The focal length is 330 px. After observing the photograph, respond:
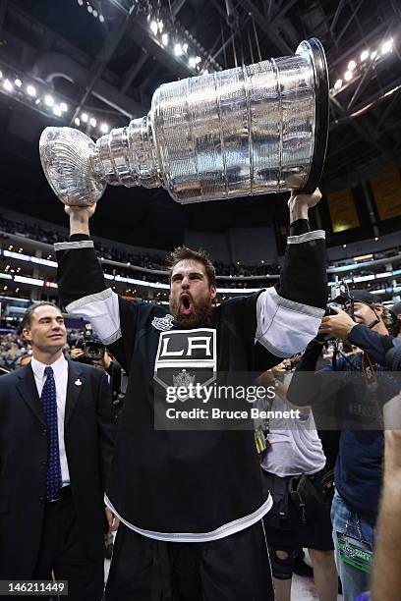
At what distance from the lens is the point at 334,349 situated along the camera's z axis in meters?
1.87

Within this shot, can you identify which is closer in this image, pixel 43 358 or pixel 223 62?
pixel 43 358

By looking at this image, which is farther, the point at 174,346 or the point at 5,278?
the point at 5,278

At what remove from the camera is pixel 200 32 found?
25.4 ft

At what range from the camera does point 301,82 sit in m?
0.79

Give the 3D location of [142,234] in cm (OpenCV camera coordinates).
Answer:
(-406, -460, 2297)

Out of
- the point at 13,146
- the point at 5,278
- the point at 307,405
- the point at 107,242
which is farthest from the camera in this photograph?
the point at 107,242

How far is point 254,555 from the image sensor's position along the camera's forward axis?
949 mm

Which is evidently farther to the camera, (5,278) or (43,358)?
(5,278)

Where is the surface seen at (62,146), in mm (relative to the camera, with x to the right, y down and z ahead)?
(-421, -469, 1010)

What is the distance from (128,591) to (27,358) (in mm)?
2907

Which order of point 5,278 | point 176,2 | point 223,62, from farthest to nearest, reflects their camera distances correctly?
point 5,278 → point 223,62 → point 176,2

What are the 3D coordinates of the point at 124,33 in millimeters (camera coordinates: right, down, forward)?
(-1745, -6112, 7582)

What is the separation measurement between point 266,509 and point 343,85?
956 cm

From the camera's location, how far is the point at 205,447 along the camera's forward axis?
0.96 metres

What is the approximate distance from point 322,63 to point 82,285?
3.09 ft

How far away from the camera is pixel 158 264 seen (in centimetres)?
2359

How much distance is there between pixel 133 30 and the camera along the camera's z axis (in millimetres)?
6957

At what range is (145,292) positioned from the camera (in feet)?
79.9

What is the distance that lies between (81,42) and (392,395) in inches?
458

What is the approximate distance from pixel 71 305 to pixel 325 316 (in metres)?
1.07

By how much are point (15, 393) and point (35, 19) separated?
36.4 ft

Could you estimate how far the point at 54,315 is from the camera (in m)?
2.10
